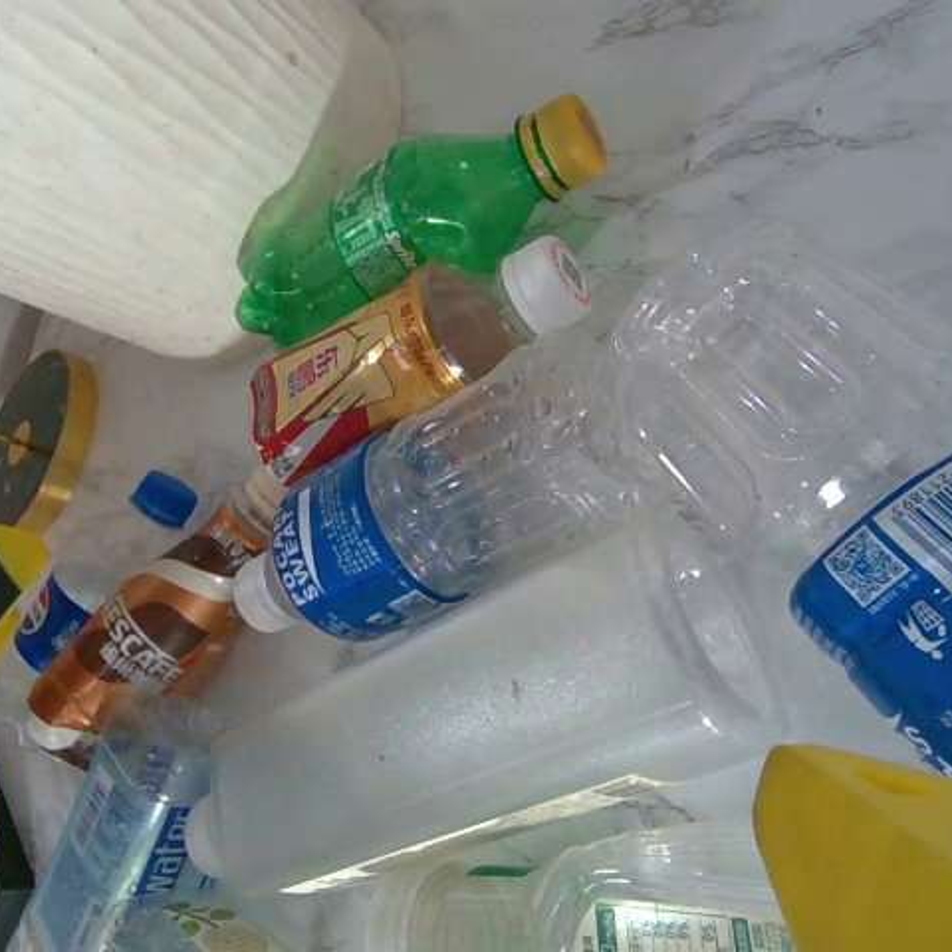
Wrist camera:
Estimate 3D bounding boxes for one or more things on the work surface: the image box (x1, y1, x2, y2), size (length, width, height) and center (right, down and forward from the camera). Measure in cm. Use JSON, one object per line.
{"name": "frosted plastic bottle", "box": [188, 514, 785, 894], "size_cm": [20.0, 5.6, 5.6], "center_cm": [-1.0, 8.6, 23.3]}

